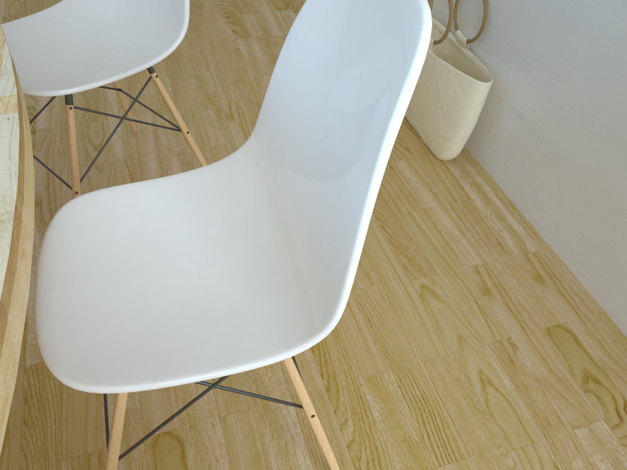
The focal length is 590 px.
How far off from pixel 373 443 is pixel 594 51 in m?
0.97

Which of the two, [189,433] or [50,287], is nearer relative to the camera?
[50,287]

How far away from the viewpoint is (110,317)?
2.73 ft

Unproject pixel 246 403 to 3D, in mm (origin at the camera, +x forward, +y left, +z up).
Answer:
(1253, 140, -349)

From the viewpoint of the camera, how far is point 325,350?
135 centimetres

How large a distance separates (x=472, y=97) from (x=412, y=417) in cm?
88

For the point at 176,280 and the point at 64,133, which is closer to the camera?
the point at 176,280

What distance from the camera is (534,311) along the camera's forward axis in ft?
4.75

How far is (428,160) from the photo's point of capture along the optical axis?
6.06 ft

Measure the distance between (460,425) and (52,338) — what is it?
825mm

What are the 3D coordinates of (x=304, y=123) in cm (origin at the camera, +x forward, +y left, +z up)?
(88, 1, 17)

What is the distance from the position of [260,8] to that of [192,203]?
6.07 feet

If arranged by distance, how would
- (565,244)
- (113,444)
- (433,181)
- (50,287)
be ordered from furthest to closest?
1. (433,181)
2. (565,244)
3. (113,444)
4. (50,287)

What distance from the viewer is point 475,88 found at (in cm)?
160

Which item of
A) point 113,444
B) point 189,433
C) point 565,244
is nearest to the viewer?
point 113,444

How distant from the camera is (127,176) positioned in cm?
174

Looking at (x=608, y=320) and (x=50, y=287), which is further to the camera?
(x=608, y=320)

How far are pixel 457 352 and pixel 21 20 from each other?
52.1 inches

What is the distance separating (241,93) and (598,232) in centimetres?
126

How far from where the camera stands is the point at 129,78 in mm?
2132

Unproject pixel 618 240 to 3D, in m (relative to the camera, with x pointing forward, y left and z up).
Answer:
(1.36, -0.70, -0.01)

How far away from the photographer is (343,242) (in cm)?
74

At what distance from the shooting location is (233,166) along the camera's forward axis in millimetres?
1033
